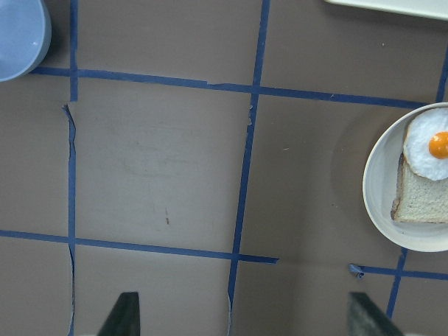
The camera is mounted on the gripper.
1. distance from fingertips to the bread? A rough figure will do.
roughly 39 centimeters
2. fingertips to the plate located at (422, 237), forward component along the tool axis only? A rough figure will do.
roughly 31 centimeters
3. Is the plate located at (422, 237) on the left or right of the gripper as seen in the photo?
right
